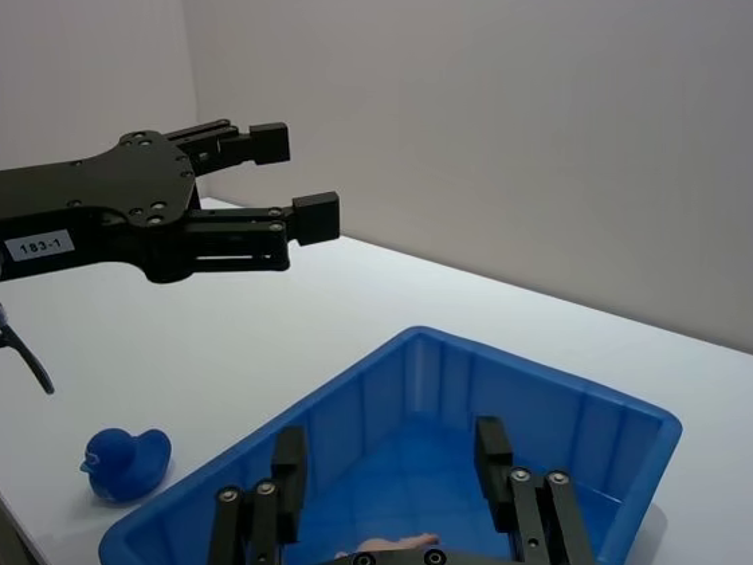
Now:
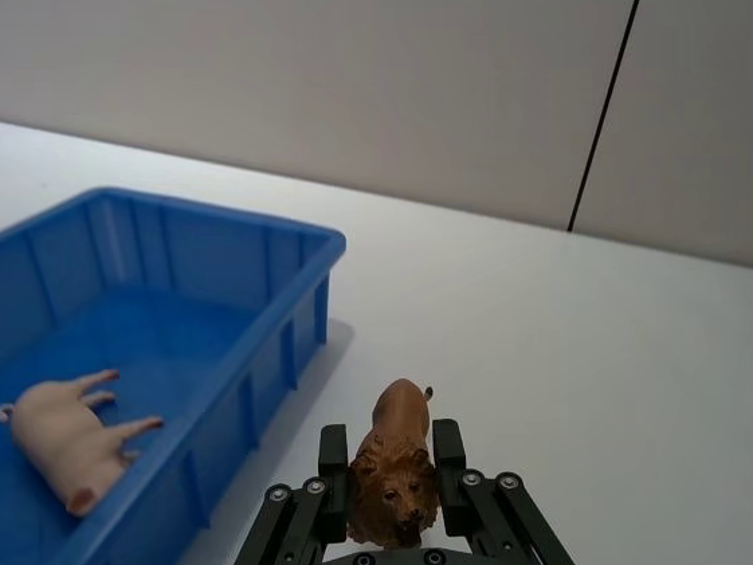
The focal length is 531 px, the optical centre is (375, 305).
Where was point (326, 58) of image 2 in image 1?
[627, 189]
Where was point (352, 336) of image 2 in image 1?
[665, 525]
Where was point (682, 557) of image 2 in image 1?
out of view
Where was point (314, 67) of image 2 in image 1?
[611, 198]
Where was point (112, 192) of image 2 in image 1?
[426, 332]
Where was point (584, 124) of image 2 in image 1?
out of view
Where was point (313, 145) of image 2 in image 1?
[596, 272]
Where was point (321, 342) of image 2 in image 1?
[629, 526]
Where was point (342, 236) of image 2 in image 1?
[678, 423]
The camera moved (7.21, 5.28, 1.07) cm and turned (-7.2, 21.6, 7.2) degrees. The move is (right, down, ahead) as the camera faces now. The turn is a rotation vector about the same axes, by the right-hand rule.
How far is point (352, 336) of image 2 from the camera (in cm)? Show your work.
Same point in image 1: (665, 525)
Lens distortion: small
With the camera's turn undone = (665, 525) rotated by (7.2, -21.6, -7.2) degrees = (452, 409)
Disparity in x = 452 − 352 = 100 px
Pixels from centre = 452 − 375 = 77 px
Depth = (focal length × move right − pixels from centre × move ahead) ÷ disparity = (531 × 7.21 − 77 × 1.07) ÷ 100 = (3828.51 − 82.39) ÷ 100 = 3746.12 ÷ 100 = 37.5 cm
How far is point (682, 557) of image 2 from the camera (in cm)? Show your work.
Same point in image 1: out of view, so can't triangulate
Estimated depth ≈ 24.2 cm
